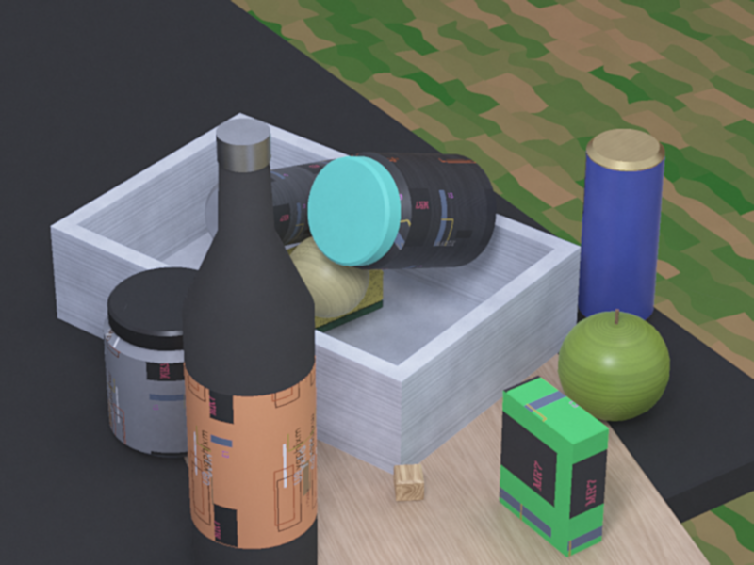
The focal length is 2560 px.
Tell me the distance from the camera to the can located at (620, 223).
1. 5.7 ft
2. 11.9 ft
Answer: 1
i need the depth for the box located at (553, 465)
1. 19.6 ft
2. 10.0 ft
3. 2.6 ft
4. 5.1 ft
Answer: 4
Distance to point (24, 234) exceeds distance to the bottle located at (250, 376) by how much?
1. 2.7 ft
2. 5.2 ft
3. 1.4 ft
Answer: 3
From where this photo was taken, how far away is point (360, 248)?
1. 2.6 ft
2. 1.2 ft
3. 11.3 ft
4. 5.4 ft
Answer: 4
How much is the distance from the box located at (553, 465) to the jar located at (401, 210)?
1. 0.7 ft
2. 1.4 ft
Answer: 1
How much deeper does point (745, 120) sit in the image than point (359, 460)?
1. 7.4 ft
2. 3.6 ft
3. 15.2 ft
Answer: 1
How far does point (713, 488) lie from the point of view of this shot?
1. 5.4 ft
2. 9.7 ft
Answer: 1
